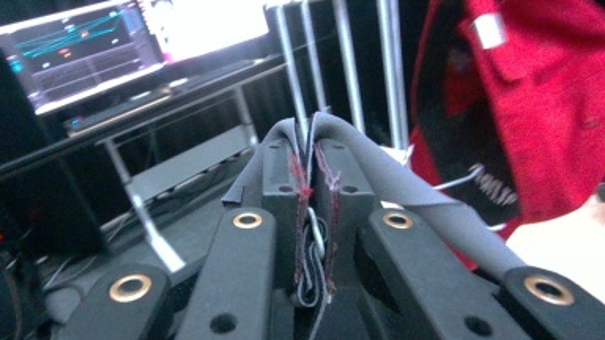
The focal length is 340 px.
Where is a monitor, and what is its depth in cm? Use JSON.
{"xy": [82, 49], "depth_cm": 148.8}
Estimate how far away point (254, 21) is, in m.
1.858
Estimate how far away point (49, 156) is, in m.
1.012
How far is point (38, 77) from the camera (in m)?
1.401
